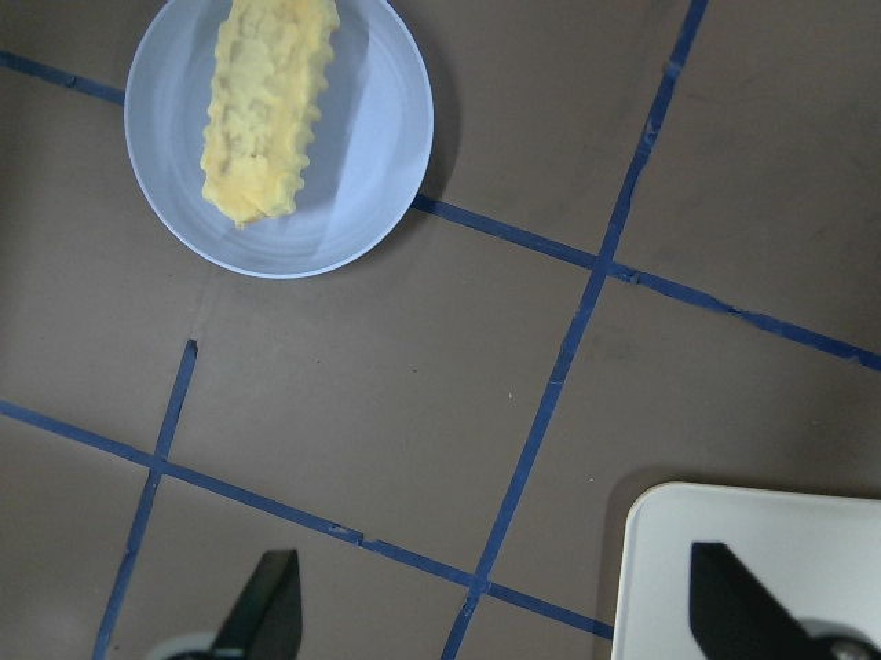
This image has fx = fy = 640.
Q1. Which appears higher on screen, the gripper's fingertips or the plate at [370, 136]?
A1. the plate at [370, 136]

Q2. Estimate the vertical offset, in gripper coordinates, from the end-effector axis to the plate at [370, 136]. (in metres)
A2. 0.155 metres up

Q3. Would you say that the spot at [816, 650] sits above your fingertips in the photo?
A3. no

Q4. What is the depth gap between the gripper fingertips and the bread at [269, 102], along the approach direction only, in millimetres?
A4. 238 millimetres

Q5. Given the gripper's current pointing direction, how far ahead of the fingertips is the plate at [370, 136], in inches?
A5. 11.0 inches

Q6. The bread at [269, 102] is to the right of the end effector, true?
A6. no

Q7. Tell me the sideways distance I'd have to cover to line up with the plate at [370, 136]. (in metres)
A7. 0.060 metres to the left

